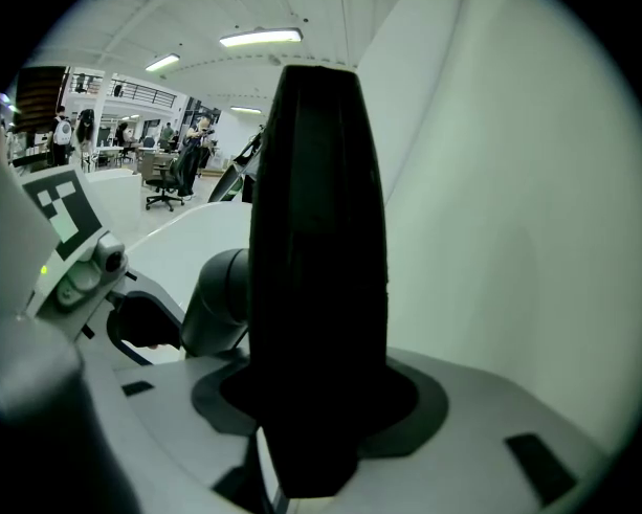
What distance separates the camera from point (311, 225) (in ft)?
0.226

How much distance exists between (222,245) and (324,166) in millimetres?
1051

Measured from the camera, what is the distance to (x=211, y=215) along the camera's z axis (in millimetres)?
883

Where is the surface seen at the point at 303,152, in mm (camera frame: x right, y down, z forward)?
(-9, -52, 70)

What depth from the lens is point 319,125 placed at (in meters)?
0.070

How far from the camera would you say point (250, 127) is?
16.122 feet

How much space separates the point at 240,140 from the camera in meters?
5.102

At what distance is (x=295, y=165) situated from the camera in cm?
6.9

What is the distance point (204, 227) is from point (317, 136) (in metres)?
1.071

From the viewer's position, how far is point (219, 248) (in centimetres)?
89.8

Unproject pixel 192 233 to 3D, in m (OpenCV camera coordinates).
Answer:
(-0.767, -0.142, 0.785)

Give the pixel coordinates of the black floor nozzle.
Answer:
(317, 253)

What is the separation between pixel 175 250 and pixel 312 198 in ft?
3.248

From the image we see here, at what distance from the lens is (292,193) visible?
6.9cm
